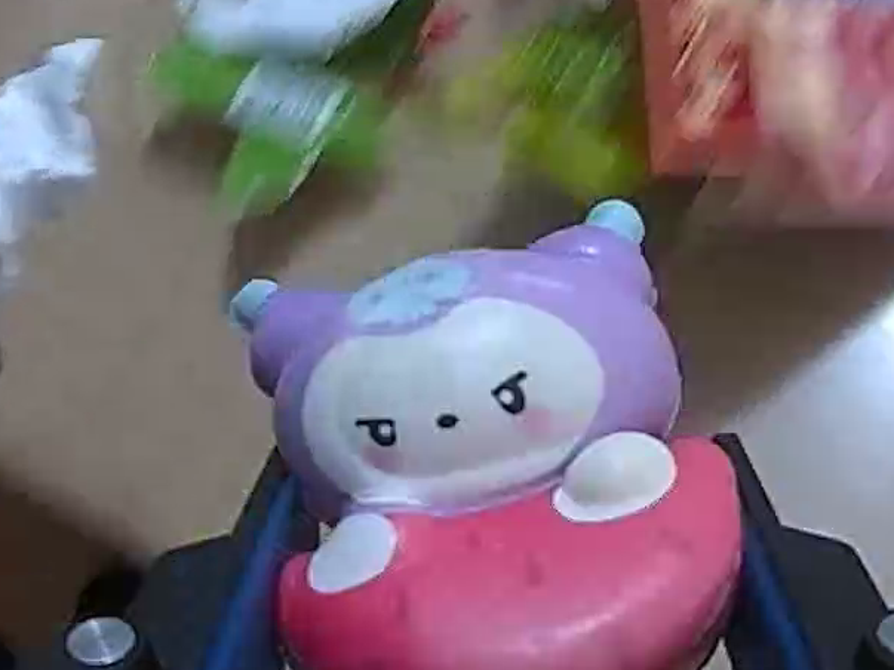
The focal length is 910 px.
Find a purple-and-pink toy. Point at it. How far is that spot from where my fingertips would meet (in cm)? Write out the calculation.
Where the fingertips would meet: at (514, 490), depth: about 12.9 cm
Purple-and-pink toy: at (522, 571), depth: about 8.8 cm
Forward = object depth - fingertip depth = 8.8 - 12.9 = -4.1 cm
Right of the fingertips: about 0.0 cm
Down from the fingertips: about -0.3 cm
Total distance = sqrt(forward^2 + right^2 + down^2) = sqrt((-4.1)^2 + 0.0^2 + (-0.3)^2) = 4.1 cm
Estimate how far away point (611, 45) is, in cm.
23.3
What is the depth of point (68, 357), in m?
0.28
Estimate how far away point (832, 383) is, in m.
0.21
